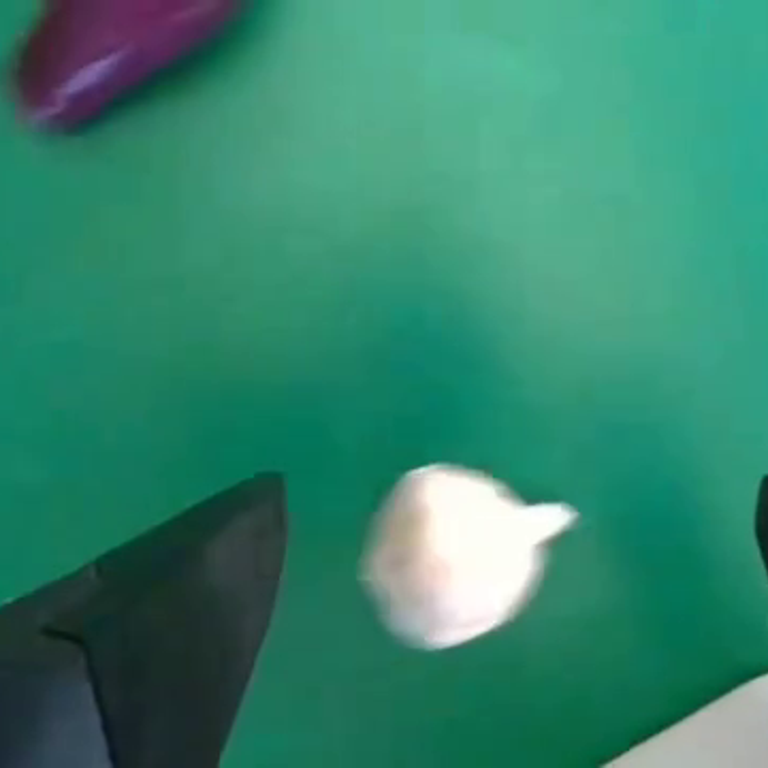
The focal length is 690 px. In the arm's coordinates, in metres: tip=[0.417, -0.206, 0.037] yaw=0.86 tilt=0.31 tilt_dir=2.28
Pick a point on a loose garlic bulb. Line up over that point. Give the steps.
Loose garlic bulb: pixel (451, 555)
Spot straight below the gripper: (505, 466)
Error right in the picture: about -0.012 m
Error up in the picture: about -0.010 m
Picture right, in the arm's axes = (cos(yaw), sin(yaw)) = (cos(0.86), sin(0.86)) = (0.652, 0.758)
Picture up, in the arm's axes = (-sin(yaw), cos(yaw)) = (-0.758, 0.652)
Move = error right * picture right + error up * picture up = -0.012 * (0.652, 0.758) + (-0.010) * (-0.758, 0.652) = (0.000, -0.016) m
Target = tip + move = (0.417, -0.206) + (0.000, -0.016) = (0.417, -0.222) m
Length of the move = sqrt(0.000^2 + (-0.016)^2) = 0.016 m
Lined up before the move (within 0.02 m)? 0.016 < 0.02, so yes
